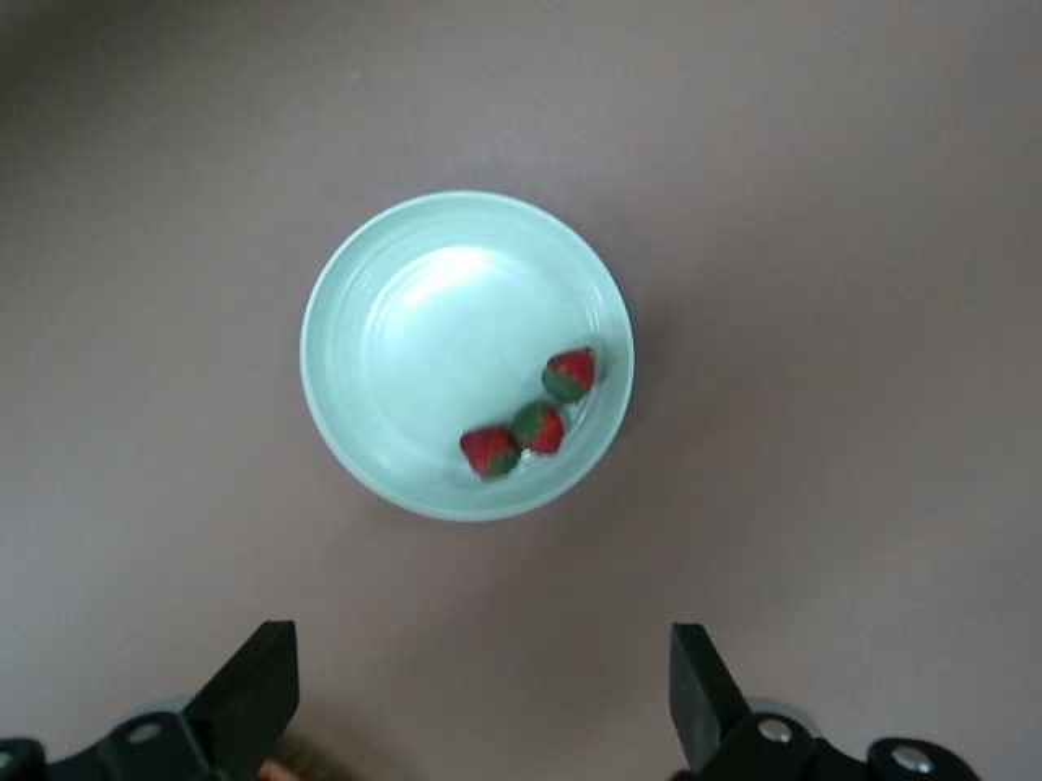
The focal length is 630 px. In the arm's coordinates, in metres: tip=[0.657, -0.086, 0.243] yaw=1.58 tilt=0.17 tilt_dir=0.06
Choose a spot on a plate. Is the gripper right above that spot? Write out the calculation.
Plate: at (393, 326)
Spot straight below the gripper: (506, 399)
Offset right in the image ≈ -0.069 m
Offset up in the image ≈ 0.049 m
Image right, in the arm's axes = (cos(yaw), sin(yaw)) = (cos(1.58), sin(1.58)) = (-0.009, 1.000)
Image up, in the arm's axes = (-sin(yaw), cos(yaw)) = (-1.000, -0.009)
Move = offset right · image right + offset up · image up = -0.069 · (-0.009, 1.000) + 0.049 · (-1.000, -0.009) = (-0.048, -0.069) m
Target = tip + move = (0.657, -0.086) + (-0.048, -0.069) = (0.609, -0.155) m
Length of the move = √((-0.048)² + (-0.069)²) = 0.084 m
Lined up (within 0.02 m)? 0.084 ≥ 0.02, so no
